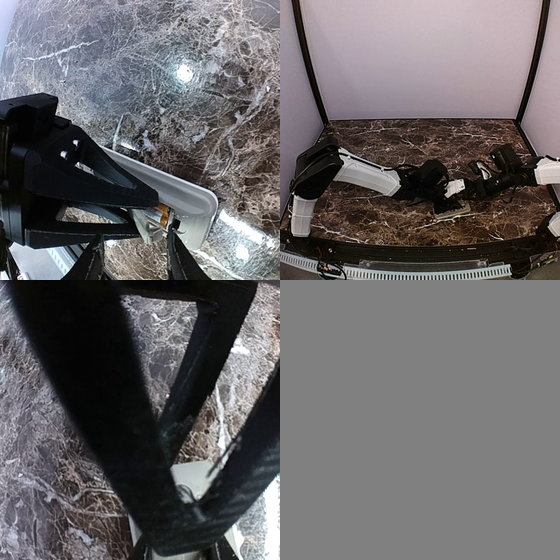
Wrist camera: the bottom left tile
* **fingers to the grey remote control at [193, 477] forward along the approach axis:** 0.039 metres
